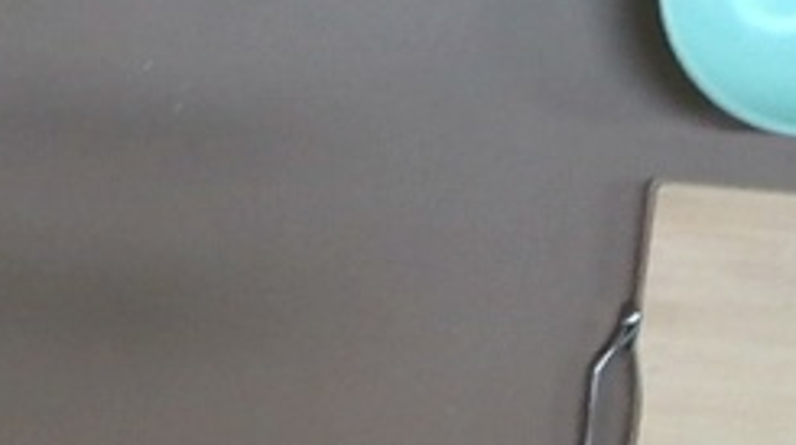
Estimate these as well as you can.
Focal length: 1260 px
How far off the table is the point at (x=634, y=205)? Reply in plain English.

It's 0.0 centimetres up.

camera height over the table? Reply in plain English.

The camera is at 59.5 centimetres.

